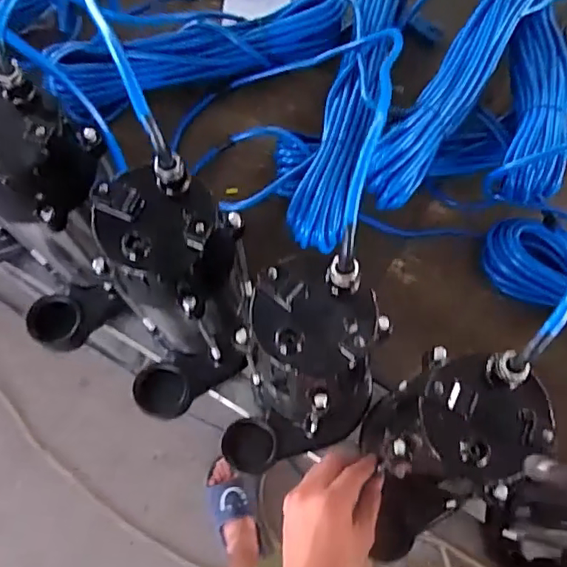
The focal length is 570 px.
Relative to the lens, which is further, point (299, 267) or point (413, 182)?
point (413, 182)

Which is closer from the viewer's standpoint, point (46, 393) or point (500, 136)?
point (500, 136)

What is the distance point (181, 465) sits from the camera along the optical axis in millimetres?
1423

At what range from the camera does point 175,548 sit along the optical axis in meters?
1.377

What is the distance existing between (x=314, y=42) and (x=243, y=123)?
0.407ft

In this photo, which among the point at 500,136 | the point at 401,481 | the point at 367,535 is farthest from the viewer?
the point at 500,136

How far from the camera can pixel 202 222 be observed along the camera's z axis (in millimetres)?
389

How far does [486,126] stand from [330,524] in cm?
45.8

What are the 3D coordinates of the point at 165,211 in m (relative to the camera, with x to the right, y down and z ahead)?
(-0.084, -0.050, 0.427)

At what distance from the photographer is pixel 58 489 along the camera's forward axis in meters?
1.365

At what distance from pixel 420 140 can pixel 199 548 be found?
3.916ft

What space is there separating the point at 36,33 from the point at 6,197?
46.5cm

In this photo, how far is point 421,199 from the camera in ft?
2.196

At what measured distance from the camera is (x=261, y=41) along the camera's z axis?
69.8 centimetres

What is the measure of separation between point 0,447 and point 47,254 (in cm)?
104.6

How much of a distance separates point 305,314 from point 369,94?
337mm

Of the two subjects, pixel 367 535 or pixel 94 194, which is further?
pixel 367 535

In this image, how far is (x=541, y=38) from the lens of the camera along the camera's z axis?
64.7cm

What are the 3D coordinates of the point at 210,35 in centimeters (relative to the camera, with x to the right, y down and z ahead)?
(-8.3, -28.3, 70.9)

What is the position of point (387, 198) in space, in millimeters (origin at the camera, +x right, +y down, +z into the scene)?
(103, -81, 567)

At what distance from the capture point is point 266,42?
69.8cm

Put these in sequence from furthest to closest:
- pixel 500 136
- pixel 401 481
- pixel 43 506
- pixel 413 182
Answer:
pixel 43 506 → pixel 500 136 → pixel 413 182 → pixel 401 481

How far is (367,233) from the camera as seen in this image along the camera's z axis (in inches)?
25.14
